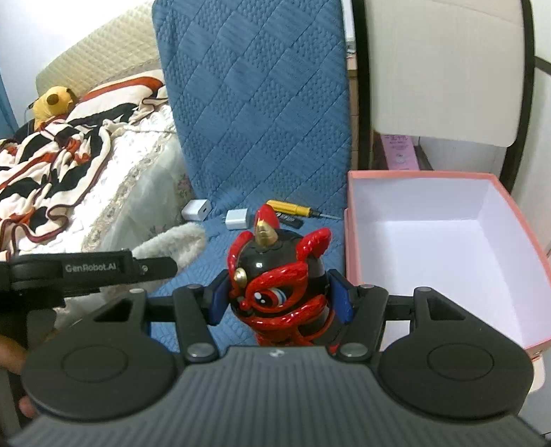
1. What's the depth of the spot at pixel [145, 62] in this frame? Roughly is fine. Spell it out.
One hundred three centimetres
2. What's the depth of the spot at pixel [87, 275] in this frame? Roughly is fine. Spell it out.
Eleven centimetres
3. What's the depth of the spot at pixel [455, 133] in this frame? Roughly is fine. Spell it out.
Thirty-five centimetres
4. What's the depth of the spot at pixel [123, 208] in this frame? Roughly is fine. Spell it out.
Forty-three centimetres
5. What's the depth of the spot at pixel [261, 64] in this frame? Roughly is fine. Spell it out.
Thirty-eight centimetres
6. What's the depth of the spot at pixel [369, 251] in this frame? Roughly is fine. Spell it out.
Forty-four centimetres
